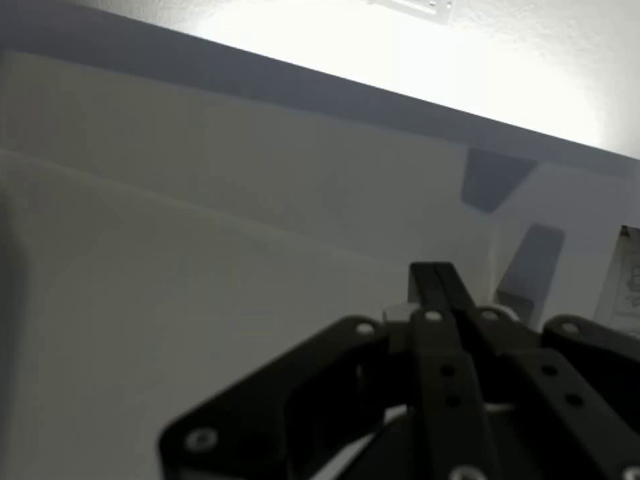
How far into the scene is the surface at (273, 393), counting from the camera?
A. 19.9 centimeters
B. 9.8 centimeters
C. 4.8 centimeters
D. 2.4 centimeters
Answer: B
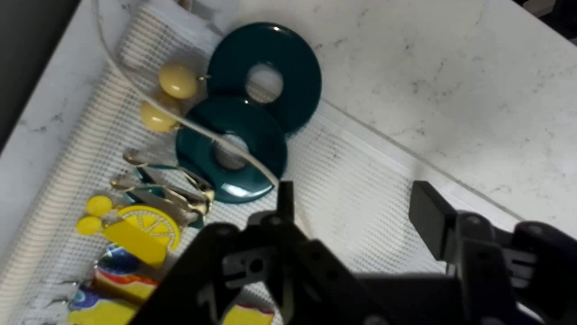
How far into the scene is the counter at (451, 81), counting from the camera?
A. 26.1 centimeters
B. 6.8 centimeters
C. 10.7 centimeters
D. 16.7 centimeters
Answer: D
